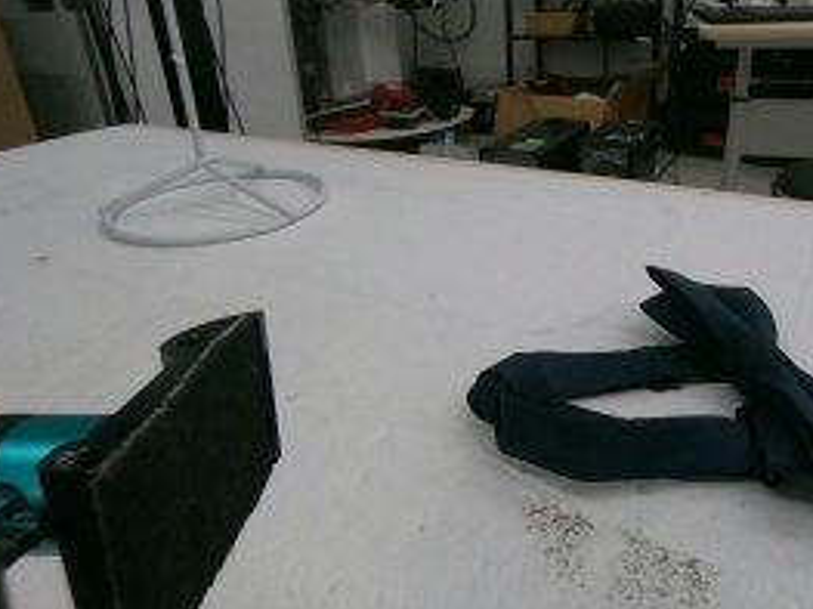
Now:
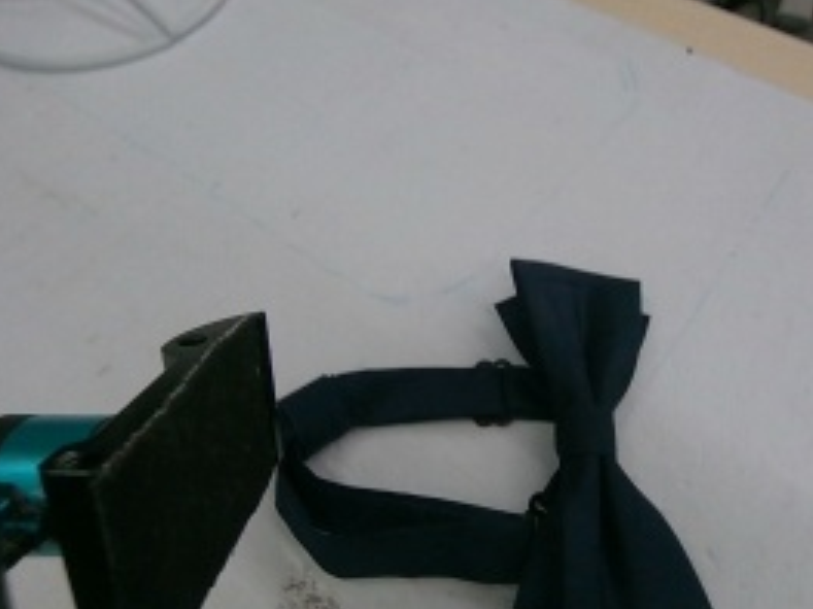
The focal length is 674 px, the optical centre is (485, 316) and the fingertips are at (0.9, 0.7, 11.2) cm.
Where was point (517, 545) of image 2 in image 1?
[742, 441]
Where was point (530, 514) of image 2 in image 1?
[740, 418]
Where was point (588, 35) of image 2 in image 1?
[623, 194]
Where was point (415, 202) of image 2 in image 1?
[532, 281]
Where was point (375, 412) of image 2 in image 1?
[563, 386]
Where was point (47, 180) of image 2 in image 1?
[204, 299]
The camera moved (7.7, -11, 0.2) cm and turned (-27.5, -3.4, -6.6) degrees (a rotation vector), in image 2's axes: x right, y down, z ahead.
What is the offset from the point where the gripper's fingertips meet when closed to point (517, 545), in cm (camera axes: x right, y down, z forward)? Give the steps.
In image 1: (742, 441)
Lens distortion: small
With the camera's turn undone = (742, 441) rotated by (27.5, 3.4, 6.6) degrees = (797, 143)
Disparity in y = 143 − 545 = -402 px
Pixels from centre = 143 − 316 = -173 px
Depth = (focal length × move down − pixels from centre × move ahead) ÷ disparity = (674 × (-11) − (-173) × 0.2) ÷ (-402) = (-7414 − (-34.6)) ÷ (-402) = -7379.4 ÷ (-402) = 18.4 cm
Right of the camera = (x − centre x) × depth ÷ focal length = (517 − 485) × 18.4 ÷ 674 = 0.9 cm
Down from the camera = (y − centre y) × depth ÷ focal length = (545 − 316) × 18.4 ÷ 674 = 6.3 cm
Offset = (right, down, depth) − fingertips = (0.9, 6.3, 18.4) − (0.9, 0.7, 11.2) = (0.0, 5.6, 7.2) cm
Between the fingers? no
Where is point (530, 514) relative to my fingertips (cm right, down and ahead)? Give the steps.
In image 1: (740, 418)
Lens distortion: small
With the camera's turn undone = (740, 418) rotated by (27.5, 3.4, 6.6) degrees = (802, 118)
Disparity in y = 118 − 514 = -396 px
Pixels from centre = 118 − 316 = -198 px
Depth = (focal length × move down − pixels from centre × move ahead) ÷ disparity = (674 × (-11) − (-198) × 0.2) ÷ (-396) = (-7414 − (-39.6)) ÷ (-396) = -7374.4 ÷ (-396) = 18.6 cm
Right of the camera = (x − centre x) × depth ÷ focal length = (530 − 485) × 18.6 ÷ 674 = 1.2 cm
Down from the camera = (y − centre y) × depth ÷ focal length = (514 − 316) × 18.6 ÷ 674 = 5.5 cm
Offset = (right, down, depth) − fingertips = (1.2, 5.5, 18.6) − (0.9, 0.7, 11.2) = (0.3, 4.8, 7.4) cm
Between the fingers? no
